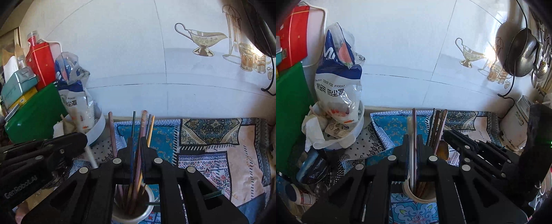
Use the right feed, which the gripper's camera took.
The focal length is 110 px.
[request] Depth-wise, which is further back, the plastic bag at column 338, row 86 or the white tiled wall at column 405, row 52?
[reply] The white tiled wall.
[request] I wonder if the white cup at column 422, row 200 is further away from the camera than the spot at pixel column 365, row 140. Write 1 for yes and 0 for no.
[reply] 0
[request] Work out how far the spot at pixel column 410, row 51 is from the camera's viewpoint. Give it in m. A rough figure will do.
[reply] Around 0.25 m.
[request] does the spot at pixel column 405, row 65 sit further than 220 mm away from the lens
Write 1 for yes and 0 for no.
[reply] 1
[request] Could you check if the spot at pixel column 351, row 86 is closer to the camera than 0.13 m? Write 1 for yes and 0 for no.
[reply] 0
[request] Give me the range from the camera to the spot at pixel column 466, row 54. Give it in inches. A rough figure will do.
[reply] Around 10 in.
